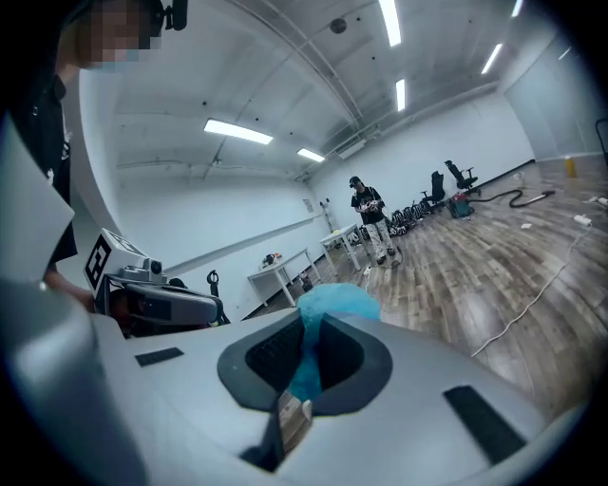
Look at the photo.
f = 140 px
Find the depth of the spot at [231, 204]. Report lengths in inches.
Around 115.2 in.
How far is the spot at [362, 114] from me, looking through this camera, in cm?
325.7 cm.
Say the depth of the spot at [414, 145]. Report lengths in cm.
Looks like 329.4 cm.
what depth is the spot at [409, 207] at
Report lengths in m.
3.827 m or so.
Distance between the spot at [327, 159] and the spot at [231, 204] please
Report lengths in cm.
The distance is about 385.1 cm.
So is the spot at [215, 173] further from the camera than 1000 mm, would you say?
yes
